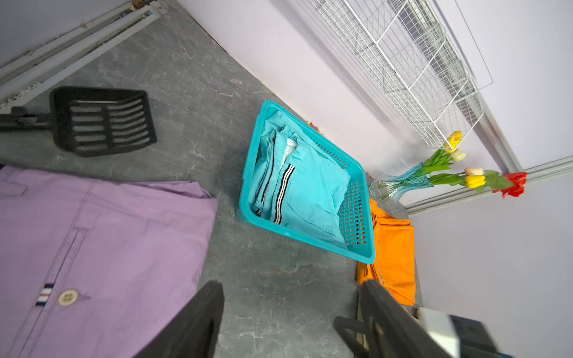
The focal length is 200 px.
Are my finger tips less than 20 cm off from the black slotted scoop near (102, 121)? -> no
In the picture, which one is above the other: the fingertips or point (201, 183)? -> point (201, 183)
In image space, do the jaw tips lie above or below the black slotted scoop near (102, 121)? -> below
